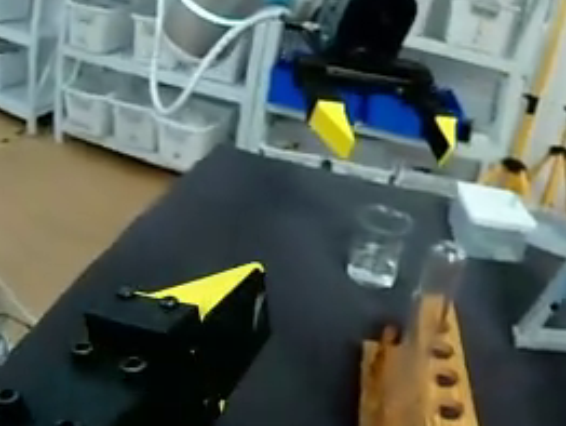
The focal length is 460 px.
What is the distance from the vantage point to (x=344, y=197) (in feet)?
2.45

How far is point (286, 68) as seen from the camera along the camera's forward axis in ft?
6.36

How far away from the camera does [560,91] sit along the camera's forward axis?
81.55 inches

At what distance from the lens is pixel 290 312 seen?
480 millimetres

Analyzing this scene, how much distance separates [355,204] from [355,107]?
1.23 meters

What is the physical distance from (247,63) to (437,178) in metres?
1.10

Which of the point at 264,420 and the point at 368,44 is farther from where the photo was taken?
the point at 368,44

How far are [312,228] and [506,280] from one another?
0.28 metres

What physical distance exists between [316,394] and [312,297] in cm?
14.1

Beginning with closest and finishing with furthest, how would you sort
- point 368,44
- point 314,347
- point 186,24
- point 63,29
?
point 368,44
point 314,347
point 186,24
point 63,29

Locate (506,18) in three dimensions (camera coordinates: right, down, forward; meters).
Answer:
(0.886, -0.783, 1.559)

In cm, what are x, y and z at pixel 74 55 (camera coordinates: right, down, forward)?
(-116.5, -73.1, 216.1)

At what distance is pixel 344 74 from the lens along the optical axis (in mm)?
384

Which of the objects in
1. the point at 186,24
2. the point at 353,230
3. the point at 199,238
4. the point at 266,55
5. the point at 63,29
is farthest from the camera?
the point at 63,29

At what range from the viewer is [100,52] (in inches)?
83.22

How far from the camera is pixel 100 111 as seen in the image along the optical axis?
7.283 feet

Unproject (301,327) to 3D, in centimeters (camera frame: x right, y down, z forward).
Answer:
(1.3, 11.7, 46.2)

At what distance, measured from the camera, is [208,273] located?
516 mm

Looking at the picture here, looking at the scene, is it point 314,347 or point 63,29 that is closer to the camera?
point 314,347

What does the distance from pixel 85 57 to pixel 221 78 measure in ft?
2.56

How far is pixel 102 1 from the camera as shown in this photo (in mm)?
2491

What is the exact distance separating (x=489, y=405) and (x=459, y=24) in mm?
1675

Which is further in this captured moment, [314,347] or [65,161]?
[65,161]
